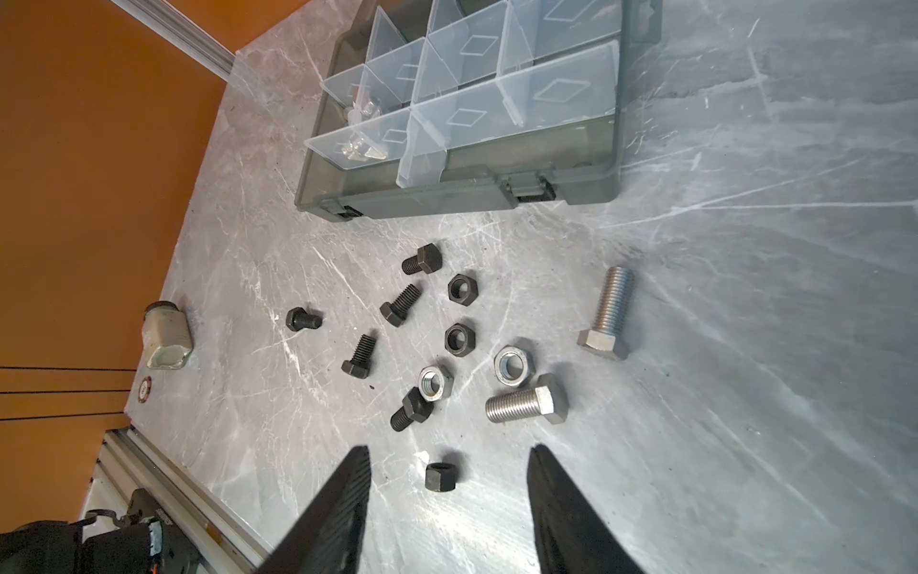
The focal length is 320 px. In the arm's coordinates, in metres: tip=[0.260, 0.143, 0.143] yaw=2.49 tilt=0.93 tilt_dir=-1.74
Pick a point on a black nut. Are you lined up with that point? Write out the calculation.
Black nut: pixel (442, 476)
Going straight down, the gripper lands at: (551, 425)
Error right in the picture ≈ -0.073 m
Error up in the picture ≈ -0.031 m
Picture right, in the arm's axes = (cos(yaw), sin(yaw)) = (cos(2.49), sin(2.49)) = (-0.795, 0.606)
Picture up, in the arm's axes = (-sin(yaw), cos(yaw)) = (-0.606, -0.795)
Move = error right · picture right + error up · picture up = -0.073 · (-0.795, 0.606) + (-0.031) · (-0.606, -0.795) = (0.077, -0.020) m
New position = tip + move = (0.260, 0.143) + (0.077, -0.020) = (0.337, 0.123) m
Length of the move = √(0.077² + (-0.020)²) = 0.080 m
Lined up (within 0.02 m)? 0.080 ≥ 0.02, so no
